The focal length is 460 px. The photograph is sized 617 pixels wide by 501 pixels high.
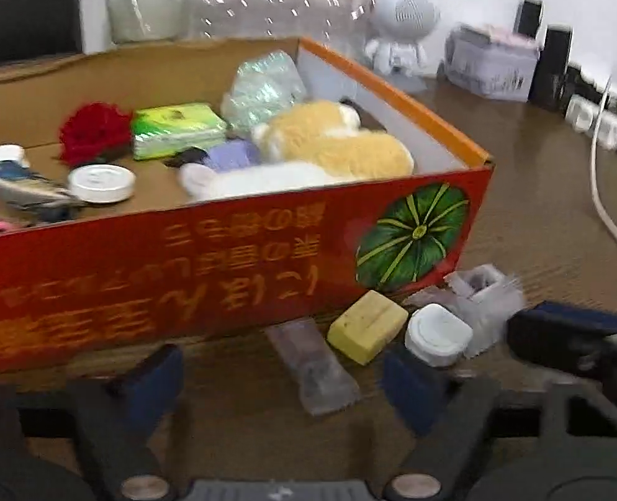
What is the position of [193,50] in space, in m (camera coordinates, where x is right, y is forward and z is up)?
(-0.085, 0.317, 0.149)

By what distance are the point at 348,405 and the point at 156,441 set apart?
0.072m

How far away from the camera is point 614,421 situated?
7.4cm

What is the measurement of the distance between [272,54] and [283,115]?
8.4cm

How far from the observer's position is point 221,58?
32.9cm

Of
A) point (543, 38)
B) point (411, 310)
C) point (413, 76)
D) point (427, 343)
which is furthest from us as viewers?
point (543, 38)

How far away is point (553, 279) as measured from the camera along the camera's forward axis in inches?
9.78

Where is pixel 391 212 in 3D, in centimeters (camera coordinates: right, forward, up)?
(3.3, 18.2, 1.5)

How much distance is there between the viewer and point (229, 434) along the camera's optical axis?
0.155m

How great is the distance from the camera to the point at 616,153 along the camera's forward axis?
0.453m

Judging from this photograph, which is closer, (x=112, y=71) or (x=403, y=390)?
(x=403, y=390)

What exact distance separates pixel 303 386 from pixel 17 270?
11.1 centimetres

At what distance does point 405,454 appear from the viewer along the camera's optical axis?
0.156 metres

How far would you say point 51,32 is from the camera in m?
0.299

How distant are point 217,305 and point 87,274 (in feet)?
0.174

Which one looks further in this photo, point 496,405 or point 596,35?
point 596,35

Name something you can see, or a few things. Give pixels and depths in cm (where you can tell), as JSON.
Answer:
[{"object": "small white cap-like container", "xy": [439, 334], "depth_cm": 19.0}, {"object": "tan plush toy", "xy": [334, 144], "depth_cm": 21.8}, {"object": "brown wood-grain table", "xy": [533, 194], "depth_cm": 33.2}, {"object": "green tissue pack", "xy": [177, 131], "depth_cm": 30.0}, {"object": "clear plastic-wrapped snack bar", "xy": [315, 368]}, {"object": "yellow rectangular block", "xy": [366, 328], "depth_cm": 18.9}]

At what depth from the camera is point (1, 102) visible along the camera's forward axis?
0.272 meters
